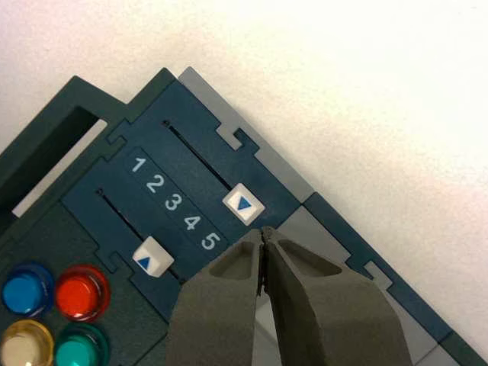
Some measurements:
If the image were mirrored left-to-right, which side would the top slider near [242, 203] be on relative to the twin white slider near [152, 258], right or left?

left

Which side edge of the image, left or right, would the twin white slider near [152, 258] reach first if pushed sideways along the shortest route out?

left

